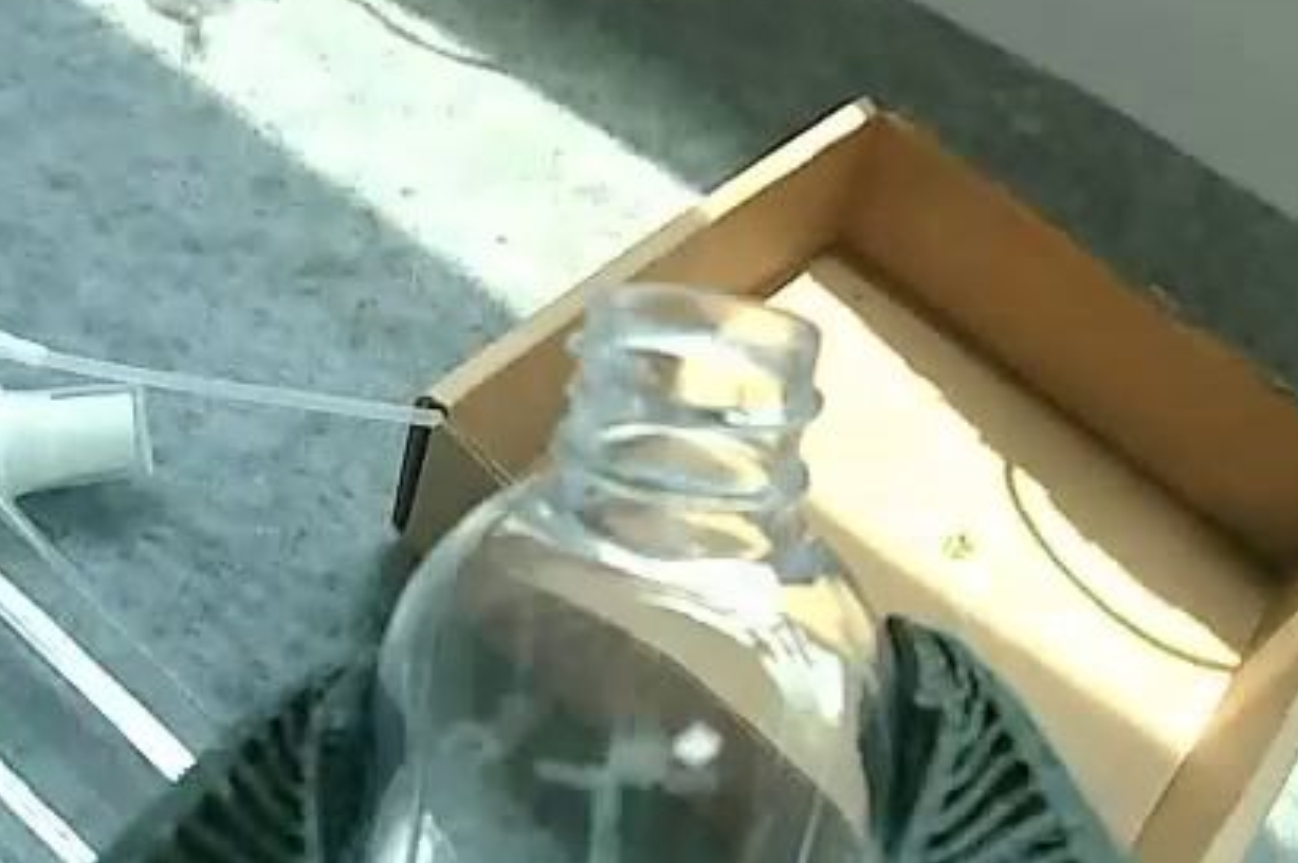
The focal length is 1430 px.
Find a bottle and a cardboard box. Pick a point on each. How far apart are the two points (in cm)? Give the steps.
Bottle: at (623, 855), depth ≈ 10.8 cm
Cardboard box: at (1055, 474), depth ≈ 33.4 cm
Gap in the image plane ≈ 9.5 cm
Depth gap = 33.4 - 10.8 = 22.6 cm
Total distance = √(gap in the image plane² + depth gap²) = √(9.5² + 22.6²) = 24.5 cm
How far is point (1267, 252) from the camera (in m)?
0.416
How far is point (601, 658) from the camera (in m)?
0.108
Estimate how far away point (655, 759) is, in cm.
10.7
